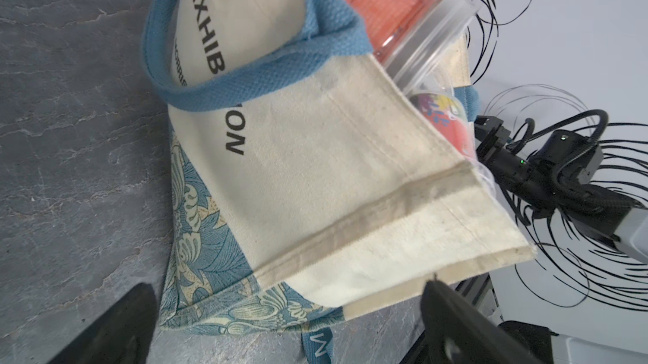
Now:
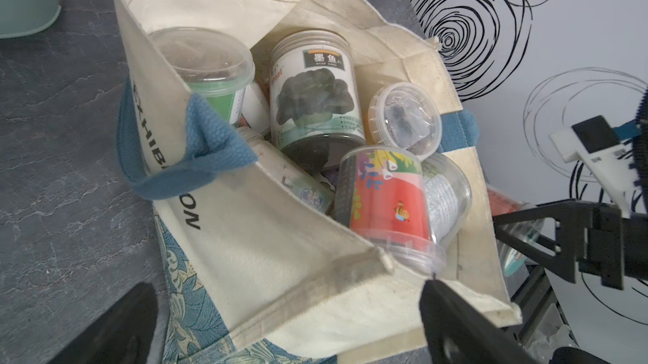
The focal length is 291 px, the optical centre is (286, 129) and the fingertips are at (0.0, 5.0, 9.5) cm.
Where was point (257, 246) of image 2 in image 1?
[315, 169]
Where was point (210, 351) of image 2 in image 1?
[225, 294]
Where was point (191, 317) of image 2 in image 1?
[206, 258]
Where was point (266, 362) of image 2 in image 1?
[275, 310]
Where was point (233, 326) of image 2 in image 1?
[260, 265]
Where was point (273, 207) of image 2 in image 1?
[363, 115]
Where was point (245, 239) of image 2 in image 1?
[302, 162]
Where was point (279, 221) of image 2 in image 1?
[358, 135]
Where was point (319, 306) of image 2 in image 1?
[378, 230]
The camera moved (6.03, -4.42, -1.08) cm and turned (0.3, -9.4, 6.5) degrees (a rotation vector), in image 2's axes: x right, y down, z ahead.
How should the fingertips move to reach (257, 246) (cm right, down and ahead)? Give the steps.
Match in image 1: (315, 169)
Lens distortion: small
Without the rotation = (315, 169) rotated by (-0.3, 9.4, -6.5) degrees = (369, 165)
Disparity in x = 369 - 257 = 112 px
Pixels from centre = 369 - 286 = 83 px
Depth = (focal length · move right - pixels from centre · move ahead) / disparity = (291 · 6.03 - 83 · (-1.08)) / 112 = (1754.73 - (-89.64)) / 112 = 1844.37 / 112 = 16.5 cm
Right of the camera ≈ -1.7 cm
Down from the camera ≈ 6.2 cm
From the fingertips = (right, down, depth) - fingertips = (-1.7, 6.2, 16.5) - (0.0, 5.0, 9.5) = (-1.7, 1.2, 7.0) cm
Would closing now pinch that exact spot? no
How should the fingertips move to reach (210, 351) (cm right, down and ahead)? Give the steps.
Match in image 1: (225, 294)
Lens distortion: small
Without the rotation = (225, 294) rotated by (-0.3, 9.4, -6.5) degrees = (292, 297)
Disparity in x = 292 - 210 = 82 px
Pixels from centre = 292 - 286 = 6 px
Depth = (focal length · move right - pixels from centre · move ahead) / disparity = (291 · 6.03 - 6 · (-1.08)) / 82 = (1754.73 - (-6.48)) / 82 = 1761.21 / 82 = 21.5 cm
Right of the camera ≈ -5.6 cm
Down from the camera ≈ 15.4 cm
From the fingertips = (right, down, depth) - fingertips = (-5.6, 15.4, 21.5) - (0.0, 5.0, 9.5) = (-5.6, 10.4, 12.0) cm
Would closing now pinch that exact spot? no
